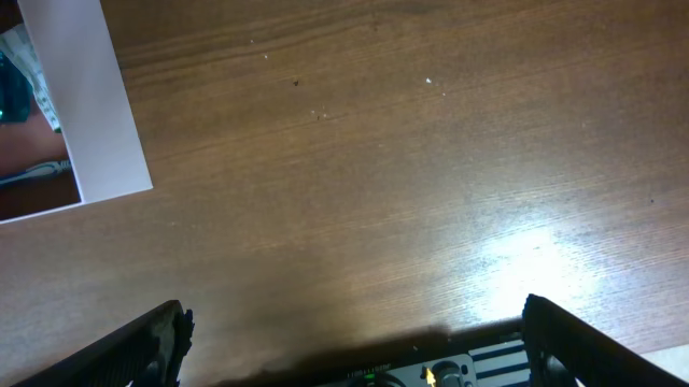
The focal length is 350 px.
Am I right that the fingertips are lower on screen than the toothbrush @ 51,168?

Yes.

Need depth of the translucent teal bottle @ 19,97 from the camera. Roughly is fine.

310 mm.

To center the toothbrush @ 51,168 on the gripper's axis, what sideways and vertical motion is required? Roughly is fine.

Left by 284 mm, down by 47 mm.

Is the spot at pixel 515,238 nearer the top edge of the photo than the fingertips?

Yes.

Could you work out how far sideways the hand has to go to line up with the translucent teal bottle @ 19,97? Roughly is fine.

Left by 289 mm.

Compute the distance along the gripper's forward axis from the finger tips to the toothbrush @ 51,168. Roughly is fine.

241 mm.

